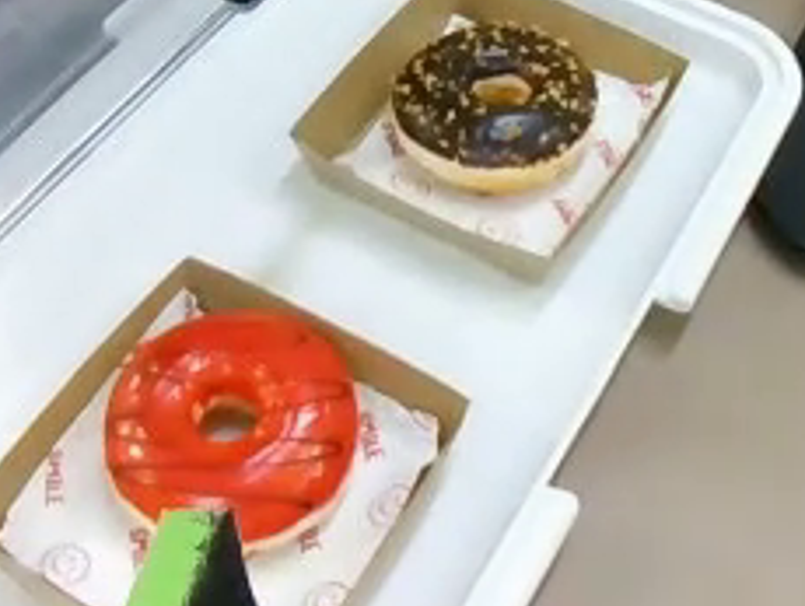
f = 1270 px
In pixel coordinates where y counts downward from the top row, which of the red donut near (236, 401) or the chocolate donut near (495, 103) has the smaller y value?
the chocolate donut
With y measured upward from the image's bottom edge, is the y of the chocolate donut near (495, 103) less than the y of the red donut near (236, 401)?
no
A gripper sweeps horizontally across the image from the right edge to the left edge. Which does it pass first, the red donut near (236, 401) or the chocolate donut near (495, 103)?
the chocolate donut
